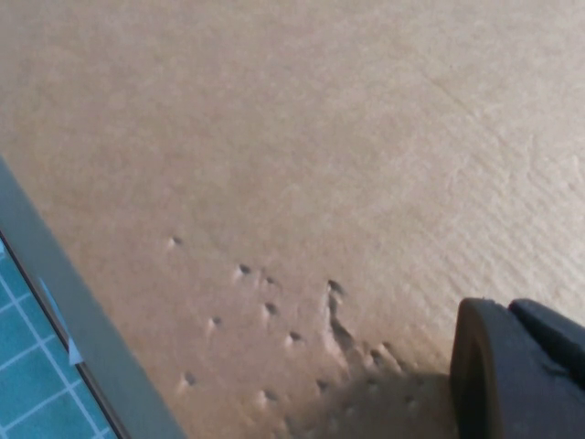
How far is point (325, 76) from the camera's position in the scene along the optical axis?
154 mm

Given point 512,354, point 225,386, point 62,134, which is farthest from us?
point 62,134

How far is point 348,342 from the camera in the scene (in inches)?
4.66

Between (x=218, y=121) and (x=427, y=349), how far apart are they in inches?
2.96

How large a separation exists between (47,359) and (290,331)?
0.302 meters

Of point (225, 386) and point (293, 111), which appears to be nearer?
point (225, 386)

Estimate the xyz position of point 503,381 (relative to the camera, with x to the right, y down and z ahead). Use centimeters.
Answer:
(3.2, 2.3, 8.2)

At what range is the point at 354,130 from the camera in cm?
14.5

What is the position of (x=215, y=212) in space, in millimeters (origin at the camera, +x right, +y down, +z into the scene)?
(-17, -3, 129)

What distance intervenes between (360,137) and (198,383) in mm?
74

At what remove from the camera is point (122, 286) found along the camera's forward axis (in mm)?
119

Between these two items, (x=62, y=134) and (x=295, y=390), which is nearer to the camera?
(x=295, y=390)

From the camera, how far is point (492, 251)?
0.132m

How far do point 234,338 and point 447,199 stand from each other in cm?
6.3

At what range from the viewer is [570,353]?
90 mm

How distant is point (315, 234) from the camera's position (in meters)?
0.129

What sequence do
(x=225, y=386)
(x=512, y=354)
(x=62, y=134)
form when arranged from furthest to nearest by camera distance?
(x=62, y=134), (x=225, y=386), (x=512, y=354)

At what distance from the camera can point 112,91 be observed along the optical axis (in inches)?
5.63

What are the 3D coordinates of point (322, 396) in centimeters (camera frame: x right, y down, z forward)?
(0.7, 3.4, 11.2)

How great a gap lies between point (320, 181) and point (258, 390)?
0.053m

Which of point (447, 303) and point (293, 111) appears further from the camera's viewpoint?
point (293, 111)

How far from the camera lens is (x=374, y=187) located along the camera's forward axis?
0.137 meters

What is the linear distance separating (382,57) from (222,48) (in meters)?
0.046
